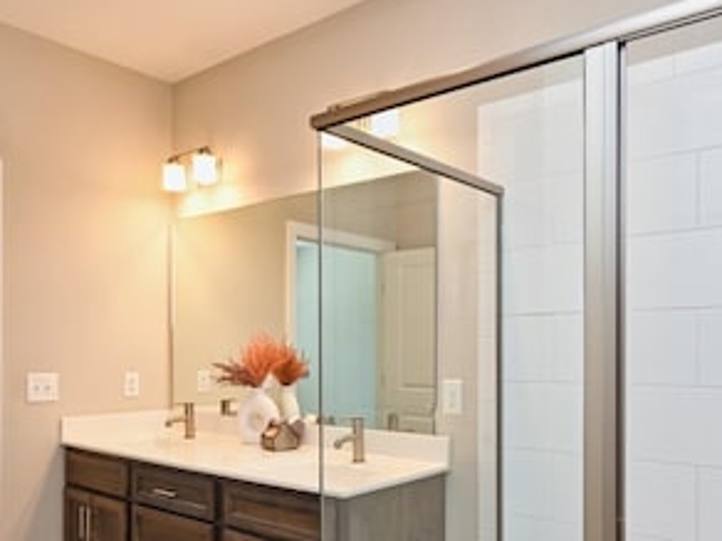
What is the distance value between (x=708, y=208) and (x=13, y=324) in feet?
8.75

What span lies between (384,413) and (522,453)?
0.45 metres

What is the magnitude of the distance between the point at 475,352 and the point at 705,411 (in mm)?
701

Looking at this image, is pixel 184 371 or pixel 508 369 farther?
pixel 184 371

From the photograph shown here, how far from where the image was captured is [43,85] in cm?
319

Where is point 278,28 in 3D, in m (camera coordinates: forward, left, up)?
(3.02, 0.32, 0.96)

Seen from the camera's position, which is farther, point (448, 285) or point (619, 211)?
point (448, 285)

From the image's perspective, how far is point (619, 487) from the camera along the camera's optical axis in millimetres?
1107

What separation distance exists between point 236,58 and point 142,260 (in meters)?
1.03

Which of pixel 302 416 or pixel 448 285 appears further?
pixel 302 416

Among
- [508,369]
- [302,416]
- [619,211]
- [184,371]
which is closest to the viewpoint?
[619,211]

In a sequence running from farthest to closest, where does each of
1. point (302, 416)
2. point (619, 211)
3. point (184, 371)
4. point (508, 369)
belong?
point (184, 371), point (302, 416), point (508, 369), point (619, 211)

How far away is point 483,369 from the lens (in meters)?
2.09

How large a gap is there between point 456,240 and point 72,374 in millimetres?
1934

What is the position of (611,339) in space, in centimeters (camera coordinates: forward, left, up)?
(114, -44, -12)

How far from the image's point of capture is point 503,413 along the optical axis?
6.72 ft

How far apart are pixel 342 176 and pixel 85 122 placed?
1598 mm

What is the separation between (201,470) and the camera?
2347mm

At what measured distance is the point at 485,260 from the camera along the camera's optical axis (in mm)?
2103

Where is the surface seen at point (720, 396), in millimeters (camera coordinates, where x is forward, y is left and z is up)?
(1618, -908, -319)

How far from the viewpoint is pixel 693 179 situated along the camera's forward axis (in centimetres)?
172

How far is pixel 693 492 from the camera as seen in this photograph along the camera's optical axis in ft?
5.34

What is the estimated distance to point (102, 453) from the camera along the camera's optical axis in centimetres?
283
